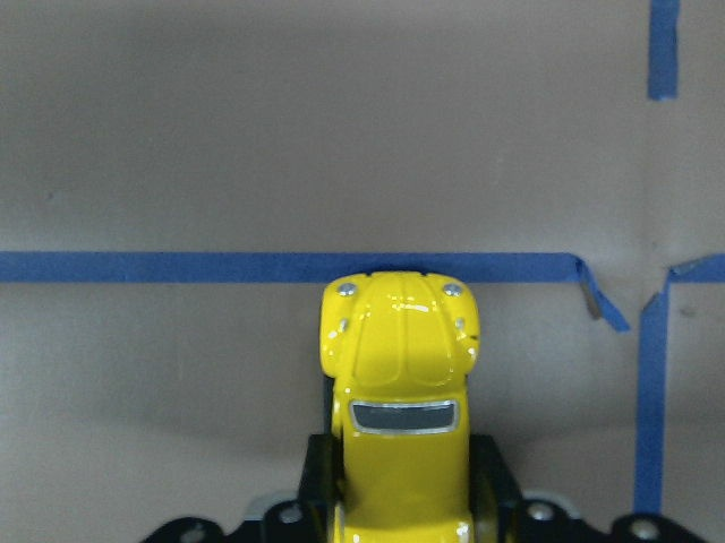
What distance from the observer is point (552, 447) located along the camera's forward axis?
0.183 meters

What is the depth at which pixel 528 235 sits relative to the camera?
17.7 cm

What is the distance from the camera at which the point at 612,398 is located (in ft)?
0.598

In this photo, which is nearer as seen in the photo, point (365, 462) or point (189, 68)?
point (365, 462)

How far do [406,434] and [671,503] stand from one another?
11.6 centimetres

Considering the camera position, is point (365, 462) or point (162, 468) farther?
point (162, 468)

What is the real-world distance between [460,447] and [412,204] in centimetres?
7.9

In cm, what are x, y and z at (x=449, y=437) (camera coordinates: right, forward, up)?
(2.2, 13.8, -4.4)

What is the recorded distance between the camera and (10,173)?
17.0cm

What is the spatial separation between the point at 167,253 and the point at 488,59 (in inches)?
4.90

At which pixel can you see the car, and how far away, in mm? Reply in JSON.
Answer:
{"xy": [397, 375], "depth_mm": 141}

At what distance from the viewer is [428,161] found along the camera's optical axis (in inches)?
6.88

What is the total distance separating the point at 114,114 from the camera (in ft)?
0.557

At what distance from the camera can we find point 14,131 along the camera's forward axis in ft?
0.554

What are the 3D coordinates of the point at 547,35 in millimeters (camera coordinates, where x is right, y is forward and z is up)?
(60, 173, 78)

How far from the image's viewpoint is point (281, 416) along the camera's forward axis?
7.03 inches

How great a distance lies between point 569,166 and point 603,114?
21 millimetres
